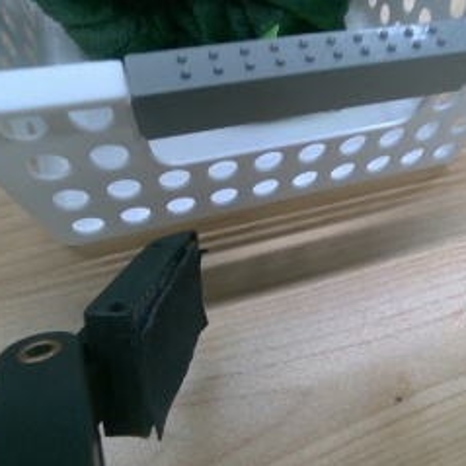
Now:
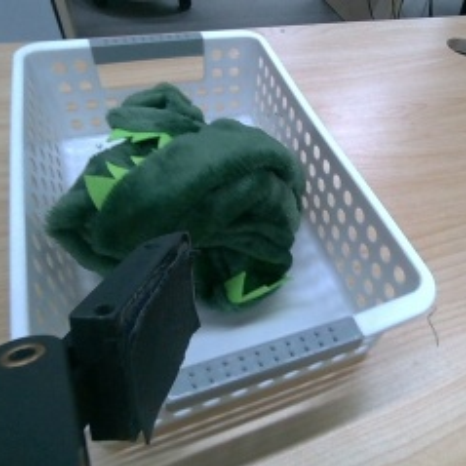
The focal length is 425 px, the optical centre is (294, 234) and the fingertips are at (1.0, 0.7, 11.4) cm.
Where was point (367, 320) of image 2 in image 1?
out of view
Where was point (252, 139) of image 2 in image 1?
out of view
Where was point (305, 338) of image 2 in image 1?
[388, 35]
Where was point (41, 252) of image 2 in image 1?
out of view
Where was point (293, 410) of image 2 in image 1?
[341, 228]
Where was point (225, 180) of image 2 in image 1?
out of view
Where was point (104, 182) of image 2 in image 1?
out of view
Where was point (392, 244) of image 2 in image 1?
out of view
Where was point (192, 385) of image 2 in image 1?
[181, 75]
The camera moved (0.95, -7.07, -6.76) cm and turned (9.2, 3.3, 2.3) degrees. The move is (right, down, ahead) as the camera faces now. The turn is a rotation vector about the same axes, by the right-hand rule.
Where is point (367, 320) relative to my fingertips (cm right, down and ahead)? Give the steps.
In image 1: out of view, so can't triangulate
Estimated depth ≈ 17.7 cm
Right of the camera = (x - centre x) * depth / focal length = (367 - 294) * 17.7 / 425 = 3.0 cm
Down from the camera = (y - centre y) * depth / focal length = (320 - 234) * 17.7 / 425 = 3.6 cm
From the fingertips = (right, down, depth) - fingertips = (3.0, 3.6, 17.7) - (1.0, 0.7, 11.4) = (2.0, 2.9, 6.3) cm
Would the fingertips close on that exact spot? no
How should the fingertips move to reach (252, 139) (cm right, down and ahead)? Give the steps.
In image 1: out of view, so can't triangulate
Estimated depth ≈ 21.3 cm
Right of the camera = (x - centre x) * depth / focal length = (252 - 294) * 21.3 / 425 = -2.1 cm
Down from the camera = (y - centre y) * depth / focal length = (139 - 234) * 21.3 / 425 = -4.8 cm
From the fingertips = (right, down, depth) - fingertips = (-2.1, -4.8, 21.3) - (1.0, 0.7, 11.4) = (-3.1, -5.5, 9.9) cm
Would the fingertips close on that exact spot? no
